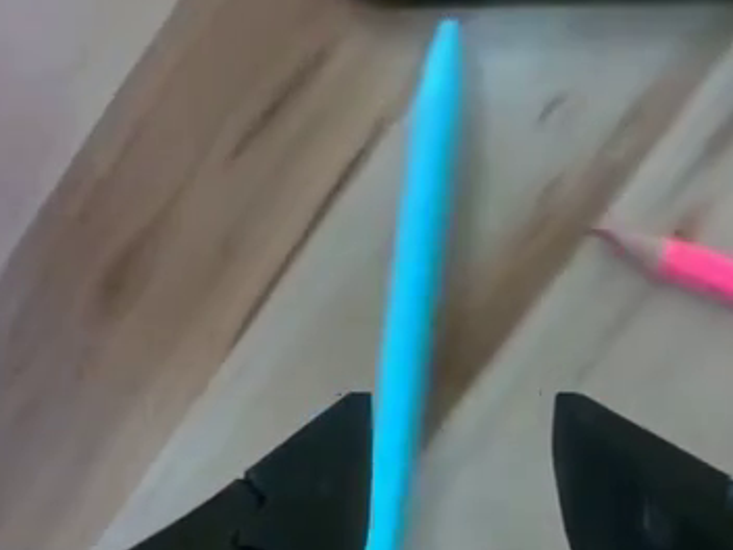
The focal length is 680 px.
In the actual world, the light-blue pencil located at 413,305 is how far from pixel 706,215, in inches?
About 2.5 in
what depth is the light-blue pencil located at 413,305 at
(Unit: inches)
About 5.2 in
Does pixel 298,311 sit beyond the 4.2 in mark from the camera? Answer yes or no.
Yes
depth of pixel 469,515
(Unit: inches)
About 5.6 in
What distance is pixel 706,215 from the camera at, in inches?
About 5.3 in
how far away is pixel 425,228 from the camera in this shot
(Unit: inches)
About 5.2 in
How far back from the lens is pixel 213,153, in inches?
About 5.1 in
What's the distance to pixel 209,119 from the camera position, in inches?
About 5.1 in
